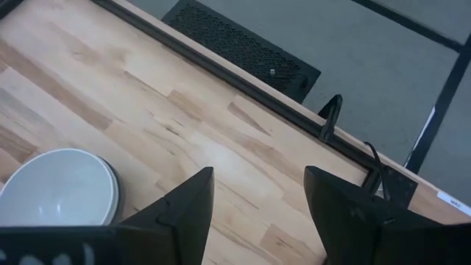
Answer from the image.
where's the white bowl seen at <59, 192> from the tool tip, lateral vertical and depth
left 0.278 m, down 0.153 m, forward 0.207 m
